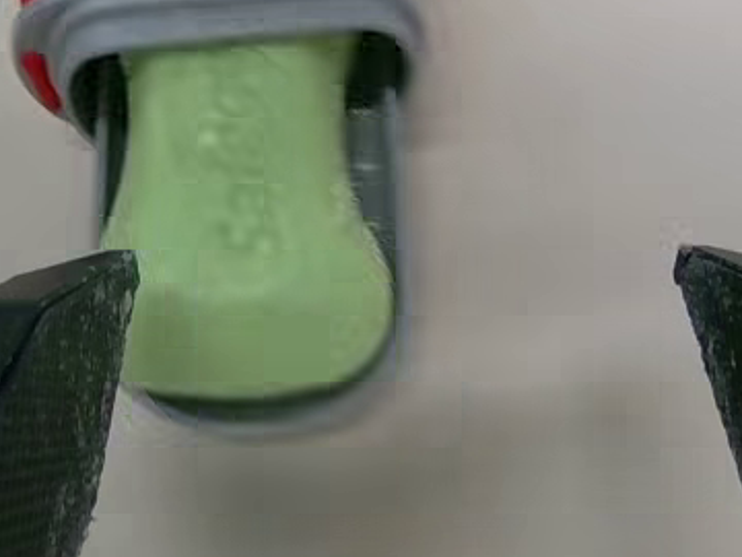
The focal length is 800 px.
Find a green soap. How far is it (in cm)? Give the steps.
Location: (268, 287)
Endpoints: (217, 46), (266, 398)
Apparent span = sqrt((266 - 217)^2 + (398 - 46)^2) = 355 px
Actual span: about 5.5 cm
Depth = focal length * actual span / apparent span = 800 * 5.5 / 355 = 12.4 cm
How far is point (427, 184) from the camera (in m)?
0.145
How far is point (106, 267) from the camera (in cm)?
9.5
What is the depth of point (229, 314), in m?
0.115
